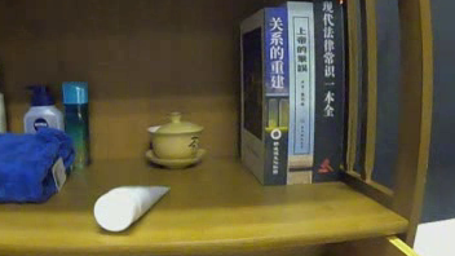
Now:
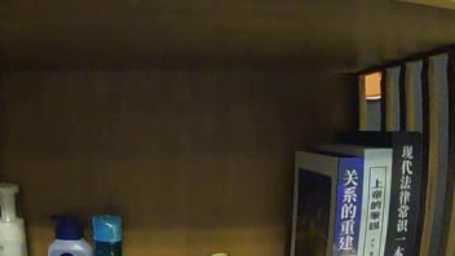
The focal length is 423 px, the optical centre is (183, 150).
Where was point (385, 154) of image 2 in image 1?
[307, 6]
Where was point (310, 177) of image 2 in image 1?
[250, 38]
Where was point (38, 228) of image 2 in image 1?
[16, 103]
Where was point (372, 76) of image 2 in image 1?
out of view
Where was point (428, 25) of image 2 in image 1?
out of view
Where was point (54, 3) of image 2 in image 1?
out of view
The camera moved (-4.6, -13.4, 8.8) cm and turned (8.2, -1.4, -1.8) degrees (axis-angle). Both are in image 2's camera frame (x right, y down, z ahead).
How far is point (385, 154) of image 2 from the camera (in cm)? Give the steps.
Same point in image 1: (307, 6)
Lens distortion: too large to triangulate
Depth by eye ≈ 43.0 cm
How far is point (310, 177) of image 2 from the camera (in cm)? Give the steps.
Same point in image 1: (250, 38)
Lens distortion: too large to triangulate
Depth by eye ≈ 51.9 cm
